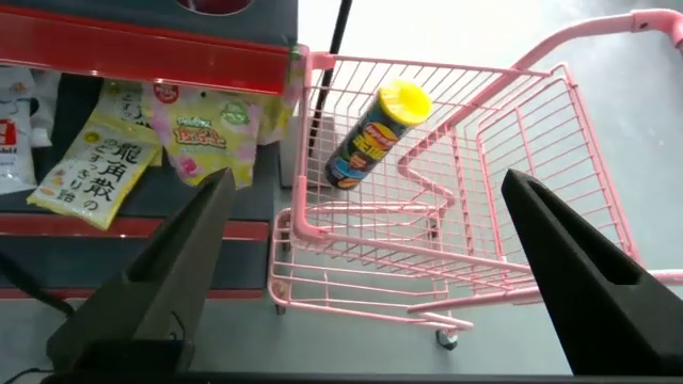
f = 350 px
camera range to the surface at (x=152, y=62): 26cm.
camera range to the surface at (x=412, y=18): 182cm.
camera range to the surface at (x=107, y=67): 26cm.
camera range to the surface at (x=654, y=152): 186cm.
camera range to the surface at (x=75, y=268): 89cm.
